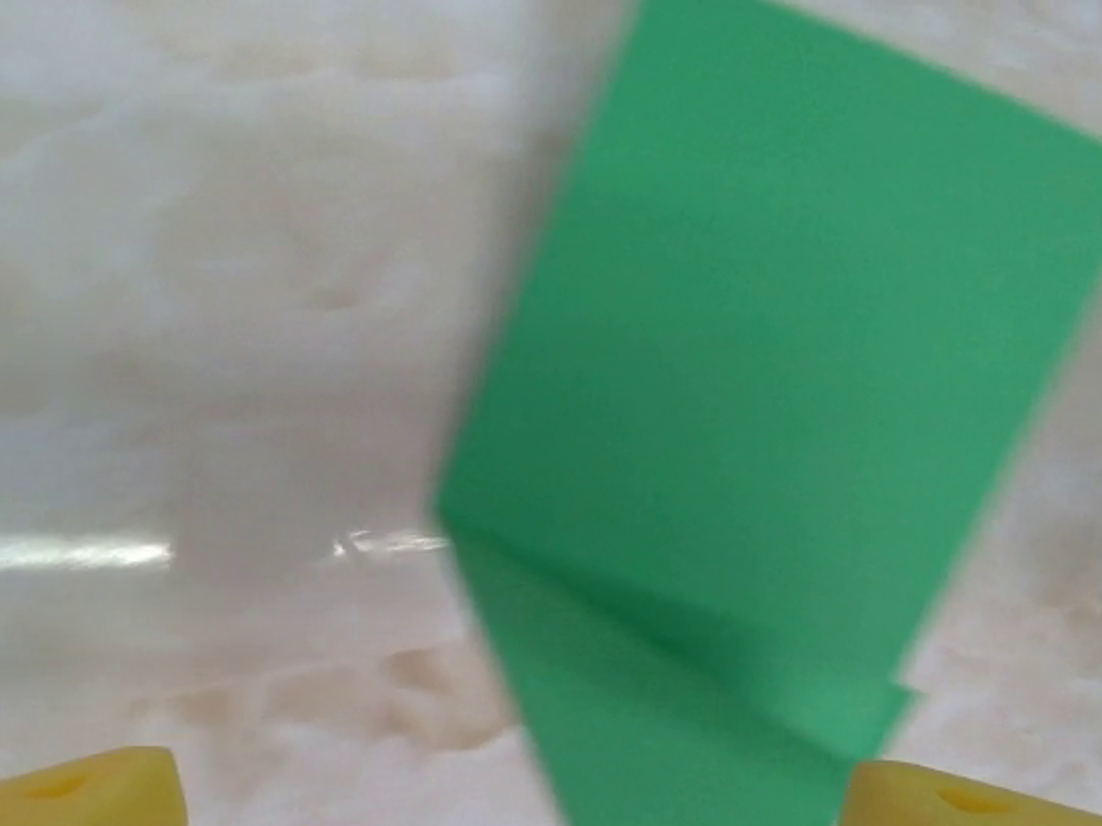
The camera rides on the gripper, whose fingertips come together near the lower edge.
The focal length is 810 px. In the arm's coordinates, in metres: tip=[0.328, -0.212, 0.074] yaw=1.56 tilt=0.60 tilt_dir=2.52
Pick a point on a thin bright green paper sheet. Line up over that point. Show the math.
Thin bright green paper sheet: pixel (820, 265)
Going straight down, the gripper lands at: (399, 691)
Error right in the picture ≈ 0.090 m
Error up in the picture ≈ 0.086 m
Picture right, in the arm's axes = (cos(yaw), sin(yaw)) = (cos(1.56), sin(1.56)) = (0.011, 1.000)
Picture up, in the arm's axes = (-sin(yaw), cos(yaw)) = (-1.000, 0.011)
Move = error right × picture right + error up × picture up = 0.090 × (0.011, 1.000) + 0.086 × (-1.000, 0.011) = (-0.085, 0.091) m
Goal = tip + move = (0.328, -0.212) + (-0.085, 0.091) = (0.243, -0.121) m
Distance to move = √((-0.085)² + 0.091²) = 0.125 m
Lined up before moving (within 0.02 m)? 0.125 ≥ 0.02, so no
